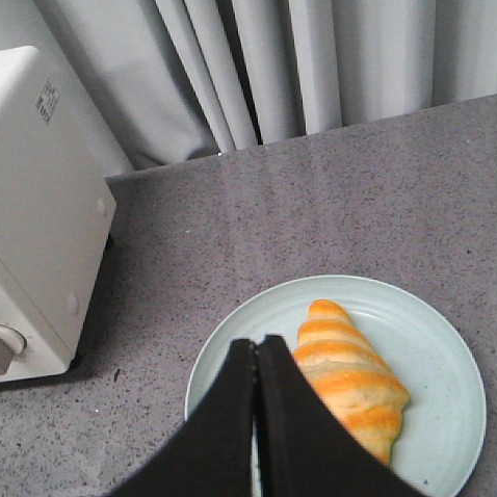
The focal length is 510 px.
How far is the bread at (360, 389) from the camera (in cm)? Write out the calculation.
Actual size ≈ 10.3 cm
Endpoints: (306, 320), (398, 437)
Size in the image = √((398 - 306)² + (437 - 320)²) = 149 px
Distance = focal length · actual size / size in the image = 510 · 10.3 / 149 = 35.3 cm
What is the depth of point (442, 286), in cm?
42.5
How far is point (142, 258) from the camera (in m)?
0.522
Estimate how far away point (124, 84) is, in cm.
59.8
